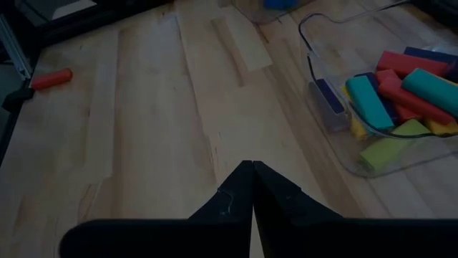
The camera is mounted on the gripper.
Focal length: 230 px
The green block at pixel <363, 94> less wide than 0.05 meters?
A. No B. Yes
B.
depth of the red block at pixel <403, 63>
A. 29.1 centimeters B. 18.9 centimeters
A.
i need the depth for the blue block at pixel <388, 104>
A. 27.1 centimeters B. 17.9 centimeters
A.
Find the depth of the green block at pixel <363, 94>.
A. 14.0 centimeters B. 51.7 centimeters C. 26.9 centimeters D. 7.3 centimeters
C.
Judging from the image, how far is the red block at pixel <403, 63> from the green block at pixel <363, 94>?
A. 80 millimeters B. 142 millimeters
A.
